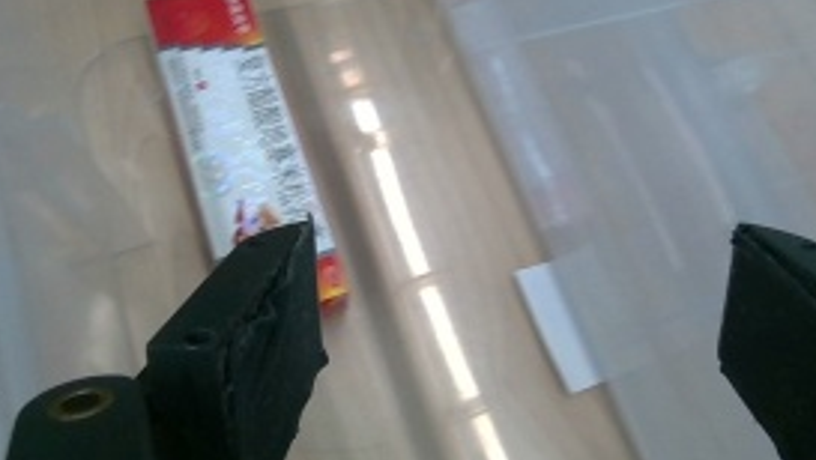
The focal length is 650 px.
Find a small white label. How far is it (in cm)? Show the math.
Location: (566, 327)
Endpoints: (529, 269), (586, 388)
Apparent size = √((586 - 529)² + (388 - 269)²) = 132 px
True size ≈ 5.2 cm
Distance from the camera = focal length · true size / apparent size = 650 · 5.2 / 132 = 25.6 cm
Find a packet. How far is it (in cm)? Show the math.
Location: (240, 135)
Endpoints: (185, 163), (295, 132)
Apparent size = √((295 - 185)² + (163 - 132)²) = 114 px
True size ≈ 4.0 cm
Distance from the camera = focal length · true size / apparent size = 650 · 4.0 / 114 = 22.8 cm
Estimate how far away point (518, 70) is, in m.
0.30
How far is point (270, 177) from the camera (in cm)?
23.4
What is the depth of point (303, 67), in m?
0.28
